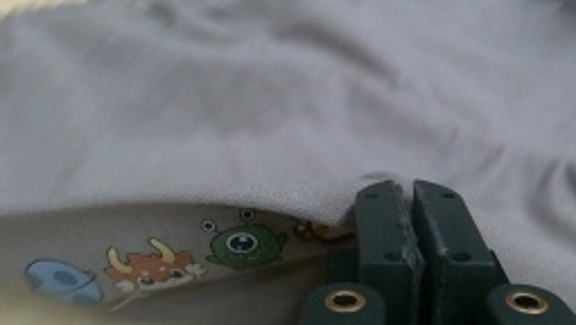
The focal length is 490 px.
Operator: How much farther off is the spot at pixel [127, 147] than the spot at pixel [116, 314] in centimetres? No need to be exact. Don't use digits.
Robot: Three centimetres
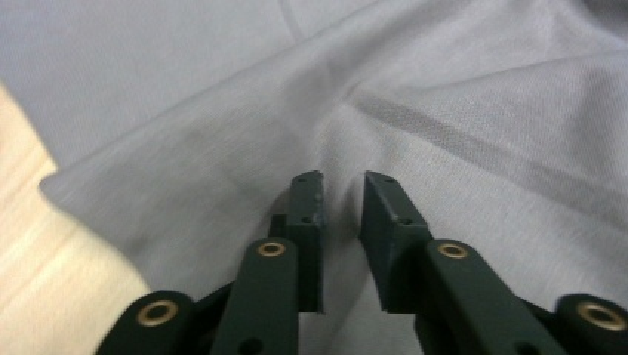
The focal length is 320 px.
Operator: How much farther off is the spot at pixel [431, 40] than the spot at pixel [94, 173] in centimetres? No need to be exact. Don't use digits.
Robot: Five centimetres
